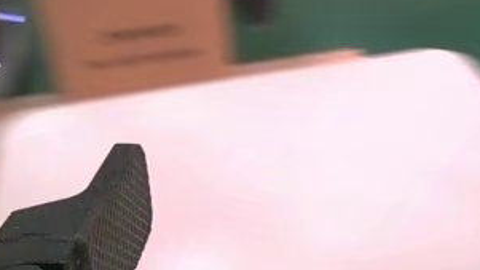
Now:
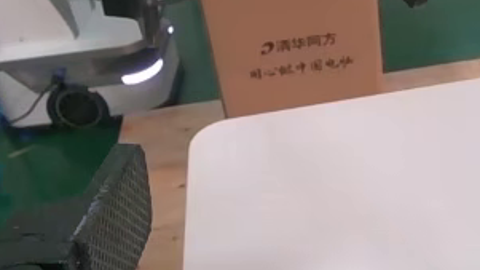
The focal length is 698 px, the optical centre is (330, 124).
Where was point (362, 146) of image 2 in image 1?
[183, 135]
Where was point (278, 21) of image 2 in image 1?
[121, 10]
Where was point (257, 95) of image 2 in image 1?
[98, 83]
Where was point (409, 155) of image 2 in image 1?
[230, 145]
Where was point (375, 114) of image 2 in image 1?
[200, 103]
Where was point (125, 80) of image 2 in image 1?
out of view
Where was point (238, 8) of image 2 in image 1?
out of view
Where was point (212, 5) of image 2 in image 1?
out of view
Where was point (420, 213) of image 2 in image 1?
[236, 203]
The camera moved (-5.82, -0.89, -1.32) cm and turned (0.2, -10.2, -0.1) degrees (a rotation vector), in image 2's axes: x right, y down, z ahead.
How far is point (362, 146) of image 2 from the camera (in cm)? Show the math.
Same point in image 1: (183, 135)
Lens distortion: small
With the camera's turn undone = (183, 135) rotated by (-0.2, 10.2, 0.1) degrees = (309, 137)
Disparity in x = 309 - 362 = -53 px
Pixels from centre = 309 - 330 = -21 px
Depth = (focal length * move right - pixels from centre * move ahead) / disparity = (698 * (-5.82) - (-21) * (-1.32)) / (-53) = (-4062.36 - 27.72) / (-53) = -4090.08 / (-53) = 77.2 cm
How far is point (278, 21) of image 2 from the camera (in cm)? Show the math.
Same point in image 1: (121, 10)
Lens distortion: small
With the camera's turn undone = (121, 10) rotated by (-0.2, 10.2, 0.1) degrees = (251, 16)
Disparity in x = 251 - 278 = -27 px
Pixels from centre = 251 - 330 = -79 px
Depth = (focal length * move right - pixels from centre * move ahead) / disparity = (698 * (-5.82) - (-79) * (-1.32)) / (-27) = (-4062.36 - 104.28) / (-27) = -4166.64 / (-27) = 154.3 cm
